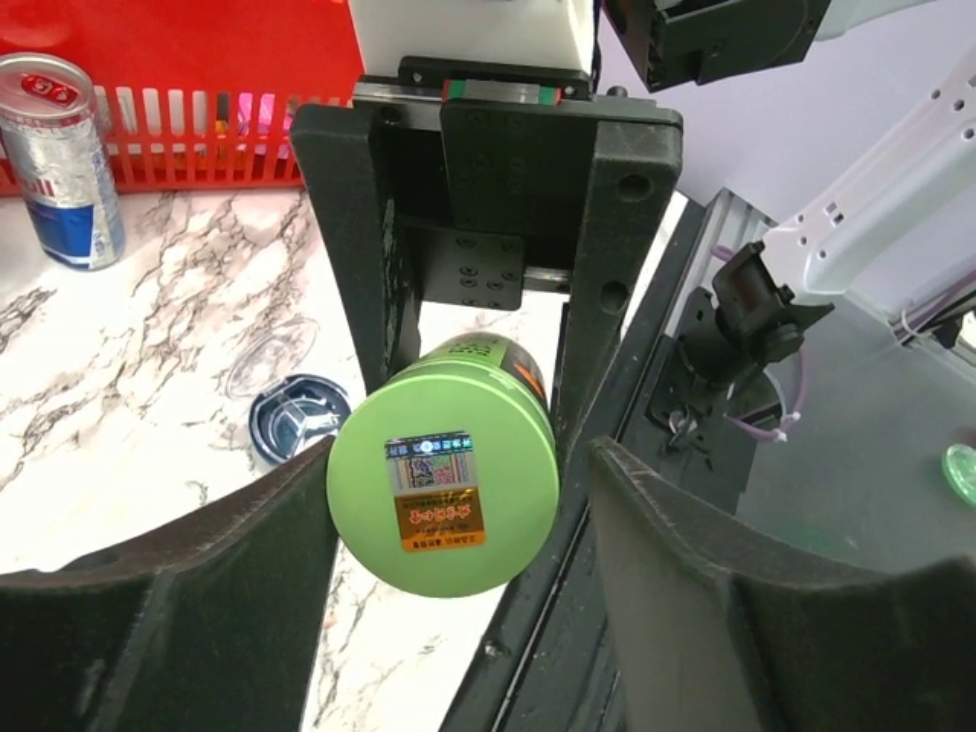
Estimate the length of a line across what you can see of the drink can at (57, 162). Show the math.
True size: about 13.7 cm
Edges: (34, 54), (80, 268)
Apparent size = sqrt((80 - 34)^2 + (268 - 54)^2) = 219 px
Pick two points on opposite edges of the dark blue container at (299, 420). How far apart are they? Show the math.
True size: about 7.1 cm
Edges: (252, 438), (342, 387)
Apparent size = sqrt((342 - 252)^2 + (438 - 387)^2) = 103 px
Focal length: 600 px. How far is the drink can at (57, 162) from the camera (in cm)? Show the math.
Depth = focal length * true size / apparent size = 600 * 13.7 / 219 = 37.5 cm
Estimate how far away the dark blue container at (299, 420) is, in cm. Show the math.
Depth = focal length * true size / apparent size = 600 * 7.1 / 103 = 41.4 cm
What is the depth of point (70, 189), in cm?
36.1
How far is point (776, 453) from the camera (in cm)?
58.1
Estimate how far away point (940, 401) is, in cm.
72.9
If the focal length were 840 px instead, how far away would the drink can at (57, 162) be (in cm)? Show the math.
Depth = focal length * true size / apparent size = 840 * 13.7 / 219 = 52.5 cm
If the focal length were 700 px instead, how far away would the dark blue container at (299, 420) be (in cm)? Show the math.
Depth = focal length * true size / apparent size = 700 * 7.1 / 103 = 48.3 cm
